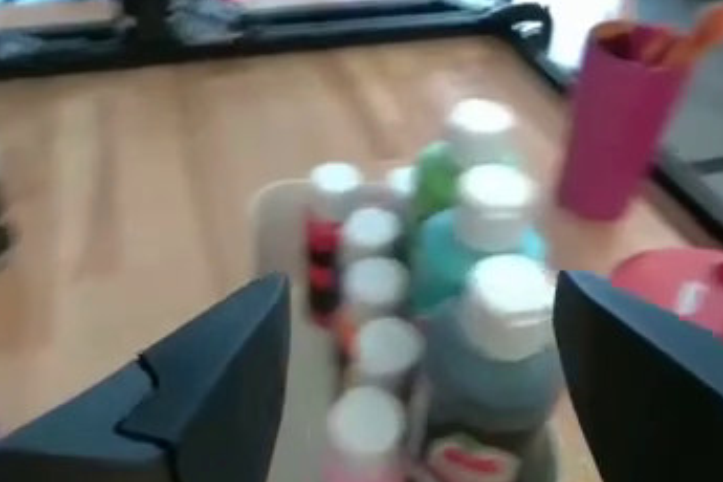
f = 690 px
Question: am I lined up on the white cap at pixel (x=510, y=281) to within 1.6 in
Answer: no

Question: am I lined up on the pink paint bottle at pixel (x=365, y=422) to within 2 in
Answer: no

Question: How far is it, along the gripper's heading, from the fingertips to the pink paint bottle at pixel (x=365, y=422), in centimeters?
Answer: around 10.2 cm

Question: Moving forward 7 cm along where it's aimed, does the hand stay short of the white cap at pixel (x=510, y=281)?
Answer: yes

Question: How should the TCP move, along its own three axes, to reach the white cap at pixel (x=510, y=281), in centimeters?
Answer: right by 3.2 cm, down by 4.7 cm and forward by 9.3 cm

